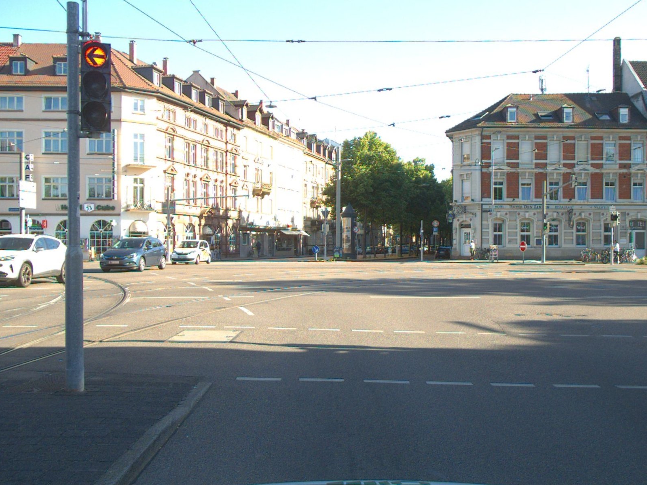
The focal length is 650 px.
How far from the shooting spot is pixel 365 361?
8061mm

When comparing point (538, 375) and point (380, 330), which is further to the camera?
point (380, 330)

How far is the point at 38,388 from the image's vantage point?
6.30m

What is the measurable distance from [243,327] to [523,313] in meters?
6.27

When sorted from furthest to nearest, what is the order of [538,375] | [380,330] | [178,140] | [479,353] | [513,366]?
[178,140]
[380,330]
[479,353]
[513,366]
[538,375]

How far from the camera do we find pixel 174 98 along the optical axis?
6071 cm

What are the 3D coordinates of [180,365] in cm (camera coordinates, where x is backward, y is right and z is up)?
(-758, -164, -134)

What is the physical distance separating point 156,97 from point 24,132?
11594 mm

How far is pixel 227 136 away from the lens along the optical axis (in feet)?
242

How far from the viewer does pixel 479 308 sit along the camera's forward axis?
14193 mm

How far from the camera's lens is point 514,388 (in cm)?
686

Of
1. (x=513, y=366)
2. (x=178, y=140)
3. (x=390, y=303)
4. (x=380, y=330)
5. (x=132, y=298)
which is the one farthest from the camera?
(x=178, y=140)

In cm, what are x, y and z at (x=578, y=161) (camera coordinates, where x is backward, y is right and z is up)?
(-5747, 2268, 690)

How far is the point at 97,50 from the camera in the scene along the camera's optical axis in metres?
6.17

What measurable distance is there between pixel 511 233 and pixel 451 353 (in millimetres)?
50929

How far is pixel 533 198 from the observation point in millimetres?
57346

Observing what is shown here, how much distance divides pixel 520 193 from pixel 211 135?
108ft

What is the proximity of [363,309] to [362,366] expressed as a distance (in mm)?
6014

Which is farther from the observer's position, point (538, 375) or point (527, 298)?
point (527, 298)

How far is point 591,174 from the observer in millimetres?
57378

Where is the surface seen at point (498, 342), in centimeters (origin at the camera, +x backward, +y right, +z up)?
(-962, 260, -142)

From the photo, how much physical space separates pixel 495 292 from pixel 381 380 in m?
12.0

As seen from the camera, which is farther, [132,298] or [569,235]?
[569,235]
